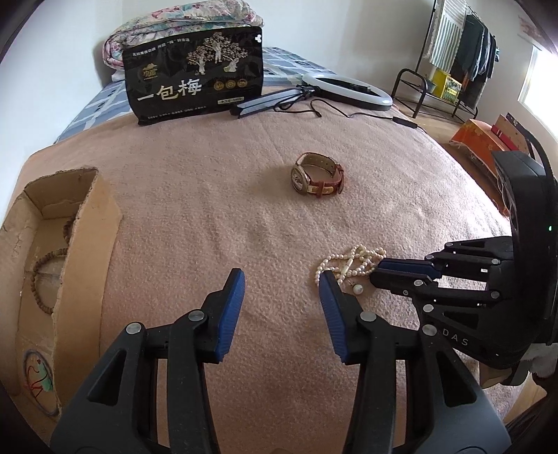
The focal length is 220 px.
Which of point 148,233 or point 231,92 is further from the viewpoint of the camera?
point 231,92

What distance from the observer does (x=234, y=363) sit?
0.395ft

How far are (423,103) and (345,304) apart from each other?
261.2cm

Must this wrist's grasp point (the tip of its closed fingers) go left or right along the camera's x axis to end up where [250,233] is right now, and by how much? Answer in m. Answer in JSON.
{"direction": "left", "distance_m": 0.026}

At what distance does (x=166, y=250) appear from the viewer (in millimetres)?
168

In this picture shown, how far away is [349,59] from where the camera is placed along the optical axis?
1373mm

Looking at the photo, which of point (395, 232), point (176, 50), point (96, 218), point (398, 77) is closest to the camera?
point (96, 218)

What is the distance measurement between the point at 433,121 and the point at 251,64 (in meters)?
2.076

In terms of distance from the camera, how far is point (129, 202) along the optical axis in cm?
19.5

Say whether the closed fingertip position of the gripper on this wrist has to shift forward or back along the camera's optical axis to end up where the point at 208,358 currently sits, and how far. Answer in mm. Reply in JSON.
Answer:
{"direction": "back", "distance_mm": 69}

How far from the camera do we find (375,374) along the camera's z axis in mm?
47

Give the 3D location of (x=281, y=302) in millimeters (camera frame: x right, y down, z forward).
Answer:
(1, 61, 152)

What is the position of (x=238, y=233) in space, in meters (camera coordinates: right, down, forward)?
(-0.036, 0.012, 0.187)

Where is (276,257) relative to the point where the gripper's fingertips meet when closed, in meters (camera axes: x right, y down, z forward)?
(-0.002, -0.004, 0.046)

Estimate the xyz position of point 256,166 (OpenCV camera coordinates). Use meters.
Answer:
(-0.028, -0.062, 0.245)

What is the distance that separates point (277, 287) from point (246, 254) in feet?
0.127

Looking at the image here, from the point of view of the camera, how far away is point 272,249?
18.0 centimetres

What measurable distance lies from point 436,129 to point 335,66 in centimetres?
102.4

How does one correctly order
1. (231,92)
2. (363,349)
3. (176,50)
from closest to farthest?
1. (363,349)
2. (176,50)
3. (231,92)

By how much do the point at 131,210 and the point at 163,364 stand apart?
158mm

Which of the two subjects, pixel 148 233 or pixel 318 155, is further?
pixel 318 155

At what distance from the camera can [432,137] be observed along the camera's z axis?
122.2 cm

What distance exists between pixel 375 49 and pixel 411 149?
1800 millimetres

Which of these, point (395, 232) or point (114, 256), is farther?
point (395, 232)

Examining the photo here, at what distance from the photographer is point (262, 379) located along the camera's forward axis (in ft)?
0.379

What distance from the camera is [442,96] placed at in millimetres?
1356

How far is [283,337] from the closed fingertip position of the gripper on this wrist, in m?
0.048
